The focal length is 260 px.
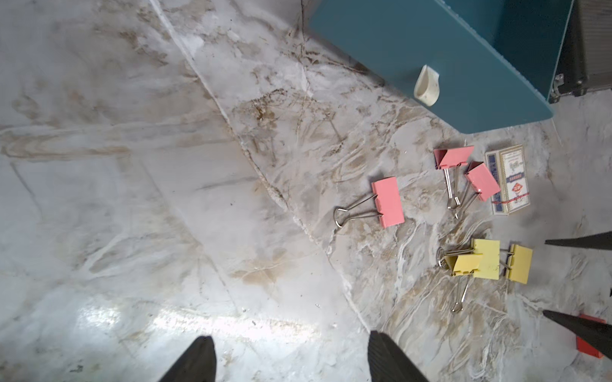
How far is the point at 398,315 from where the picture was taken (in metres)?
0.31

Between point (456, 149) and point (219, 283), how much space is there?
1.045ft

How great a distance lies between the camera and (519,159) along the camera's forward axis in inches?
15.54

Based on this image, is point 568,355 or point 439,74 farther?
point 568,355

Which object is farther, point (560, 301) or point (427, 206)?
point (560, 301)

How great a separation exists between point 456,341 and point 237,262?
323 millimetres

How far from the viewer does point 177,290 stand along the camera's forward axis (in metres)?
0.21

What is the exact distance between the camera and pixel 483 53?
0.599 feet

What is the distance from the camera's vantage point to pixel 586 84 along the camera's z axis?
0.39m

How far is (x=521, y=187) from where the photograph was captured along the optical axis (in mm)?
395

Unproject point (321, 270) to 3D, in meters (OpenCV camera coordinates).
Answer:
(0.016, 0.080, 0.270)

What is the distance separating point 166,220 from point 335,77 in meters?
0.22

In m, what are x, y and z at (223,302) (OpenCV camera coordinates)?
(-0.076, 0.096, 0.226)

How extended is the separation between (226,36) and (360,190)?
7.76 inches

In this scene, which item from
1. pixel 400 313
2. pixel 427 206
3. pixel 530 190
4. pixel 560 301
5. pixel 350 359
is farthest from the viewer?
pixel 560 301

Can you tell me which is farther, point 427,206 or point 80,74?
point 427,206

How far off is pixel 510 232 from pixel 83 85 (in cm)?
55.2

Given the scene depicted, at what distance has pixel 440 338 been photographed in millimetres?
342

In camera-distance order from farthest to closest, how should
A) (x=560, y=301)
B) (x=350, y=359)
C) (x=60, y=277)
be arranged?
(x=560, y=301) → (x=350, y=359) → (x=60, y=277)

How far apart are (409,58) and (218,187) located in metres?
0.19

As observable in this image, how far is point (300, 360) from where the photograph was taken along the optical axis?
256 mm

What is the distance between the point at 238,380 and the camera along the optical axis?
22.9cm

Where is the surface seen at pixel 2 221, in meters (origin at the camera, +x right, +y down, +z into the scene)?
(-0.212, 0.020, 0.166)
